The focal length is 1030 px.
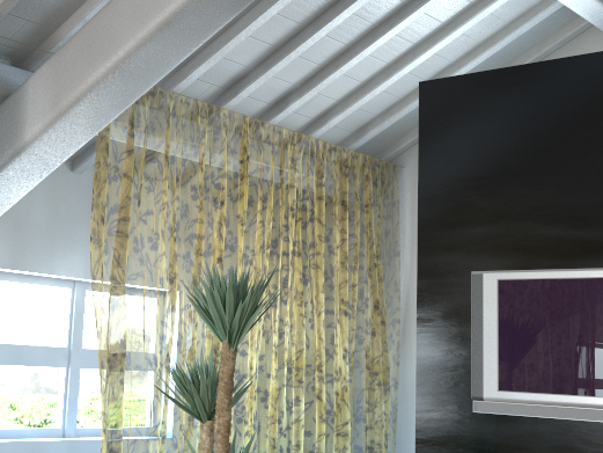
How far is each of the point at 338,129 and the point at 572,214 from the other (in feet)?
7.67

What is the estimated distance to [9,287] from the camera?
5.77 meters

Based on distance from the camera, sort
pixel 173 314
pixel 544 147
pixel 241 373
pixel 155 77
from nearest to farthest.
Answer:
pixel 155 77
pixel 544 147
pixel 241 373
pixel 173 314

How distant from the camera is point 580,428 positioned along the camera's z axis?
457 centimetres

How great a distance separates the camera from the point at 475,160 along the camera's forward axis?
502cm

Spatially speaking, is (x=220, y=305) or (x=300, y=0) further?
(x=300, y=0)

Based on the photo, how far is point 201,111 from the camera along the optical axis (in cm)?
1176

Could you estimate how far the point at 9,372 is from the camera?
226 inches

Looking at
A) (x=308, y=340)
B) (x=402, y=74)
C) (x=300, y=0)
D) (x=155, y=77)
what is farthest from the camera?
(x=308, y=340)

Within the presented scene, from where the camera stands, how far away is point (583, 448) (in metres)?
4.55

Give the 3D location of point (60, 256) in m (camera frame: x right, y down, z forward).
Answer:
(-1.40, 0.18, 5.88)

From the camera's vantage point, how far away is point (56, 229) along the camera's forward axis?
586 centimetres

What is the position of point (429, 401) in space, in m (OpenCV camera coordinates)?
(0.60, 0.82, 5.01)

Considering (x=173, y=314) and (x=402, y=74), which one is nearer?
(x=402, y=74)

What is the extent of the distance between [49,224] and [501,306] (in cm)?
259

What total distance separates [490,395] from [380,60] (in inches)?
89.0

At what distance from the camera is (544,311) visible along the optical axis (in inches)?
184

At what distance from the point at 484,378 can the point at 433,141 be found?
1.18m

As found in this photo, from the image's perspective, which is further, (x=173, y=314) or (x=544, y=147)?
(x=173, y=314)

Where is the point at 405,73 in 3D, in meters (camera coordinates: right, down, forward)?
(0.63, -0.93, 6.28)

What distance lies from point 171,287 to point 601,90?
12.3 metres

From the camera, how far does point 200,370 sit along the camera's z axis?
4.18 m

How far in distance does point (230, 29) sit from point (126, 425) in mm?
6859
